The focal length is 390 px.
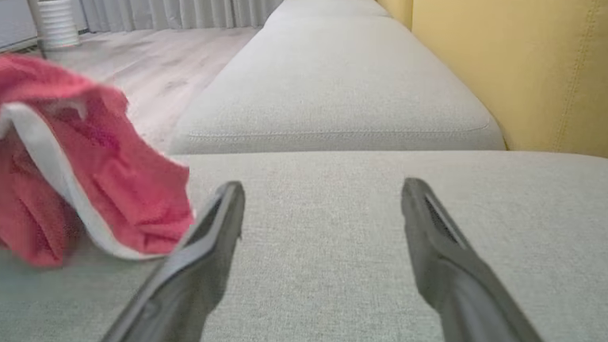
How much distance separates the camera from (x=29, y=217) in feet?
0.872

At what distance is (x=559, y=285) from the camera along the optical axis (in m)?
0.249

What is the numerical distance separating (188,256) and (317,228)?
228 millimetres

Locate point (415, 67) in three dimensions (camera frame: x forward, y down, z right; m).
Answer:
(0.792, -0.213, 0.230)

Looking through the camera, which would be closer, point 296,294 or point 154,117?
point 296,294

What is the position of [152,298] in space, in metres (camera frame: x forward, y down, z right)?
(0.072, 0.023, -0.027)

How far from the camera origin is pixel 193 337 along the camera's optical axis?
0.249 feet

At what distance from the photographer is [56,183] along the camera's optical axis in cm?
25.3

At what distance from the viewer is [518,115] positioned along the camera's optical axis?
0.596 metres

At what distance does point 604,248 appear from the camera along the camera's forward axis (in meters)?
0.279

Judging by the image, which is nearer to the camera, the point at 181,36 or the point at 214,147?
the point at 214,147

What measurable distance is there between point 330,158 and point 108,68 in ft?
7.928

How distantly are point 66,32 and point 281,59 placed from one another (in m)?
2.919

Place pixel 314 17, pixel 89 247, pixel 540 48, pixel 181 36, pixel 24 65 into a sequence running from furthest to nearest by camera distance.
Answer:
pixel 181 36 → pixel 314 17 → pixel 540 48 → pixel 89 247 → pixel 24 65

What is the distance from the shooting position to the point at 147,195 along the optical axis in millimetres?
275

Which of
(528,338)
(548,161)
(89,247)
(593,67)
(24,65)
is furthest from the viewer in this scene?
(593,67)

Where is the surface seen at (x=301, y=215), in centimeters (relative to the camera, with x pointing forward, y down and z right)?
(32.3, 3.6, -0.2)

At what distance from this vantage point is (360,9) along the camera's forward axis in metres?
1.653

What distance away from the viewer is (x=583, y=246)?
282 mm

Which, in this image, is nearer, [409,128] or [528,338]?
[528,338]

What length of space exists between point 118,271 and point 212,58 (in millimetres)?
2429

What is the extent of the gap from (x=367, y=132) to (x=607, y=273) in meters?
0.372

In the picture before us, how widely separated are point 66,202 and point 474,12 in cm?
80.6
